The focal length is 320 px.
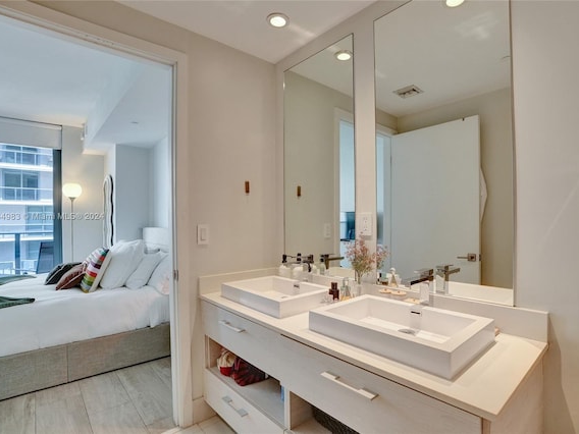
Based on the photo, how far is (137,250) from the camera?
3.28 metres

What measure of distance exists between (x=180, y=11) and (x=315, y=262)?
163 cm

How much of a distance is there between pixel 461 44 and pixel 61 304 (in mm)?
3226

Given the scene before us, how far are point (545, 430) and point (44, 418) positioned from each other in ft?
8.93

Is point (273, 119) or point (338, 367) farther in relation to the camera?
point (273, 119)

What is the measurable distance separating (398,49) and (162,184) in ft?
12.0

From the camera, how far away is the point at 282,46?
207 cm

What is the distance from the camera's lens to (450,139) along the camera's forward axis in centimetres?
149

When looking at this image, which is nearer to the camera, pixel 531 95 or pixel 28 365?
pixel 531 95

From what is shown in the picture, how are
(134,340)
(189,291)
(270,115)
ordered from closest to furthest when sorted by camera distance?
(189,291) → (270,115) → (134,340)

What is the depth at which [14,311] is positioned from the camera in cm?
244

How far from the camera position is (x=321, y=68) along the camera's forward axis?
2.00m

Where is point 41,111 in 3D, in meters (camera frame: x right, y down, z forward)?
(-3.12, -1.33, 4.12)

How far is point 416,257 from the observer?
5.26ft

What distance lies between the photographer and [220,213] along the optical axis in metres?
2.05

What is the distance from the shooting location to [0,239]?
14.0 ft

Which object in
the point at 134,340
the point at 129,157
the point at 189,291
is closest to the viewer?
the point at 189,291

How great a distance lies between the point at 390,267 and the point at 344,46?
1.28 meters

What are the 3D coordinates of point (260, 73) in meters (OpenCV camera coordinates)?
(-0.20, -1.00, 2.24)

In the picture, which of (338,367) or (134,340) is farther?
(134,340)

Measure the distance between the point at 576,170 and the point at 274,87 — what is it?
6.02ft

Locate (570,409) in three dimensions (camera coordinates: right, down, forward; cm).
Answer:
(98, 67, 108)

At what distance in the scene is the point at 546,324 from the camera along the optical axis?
3.66ft
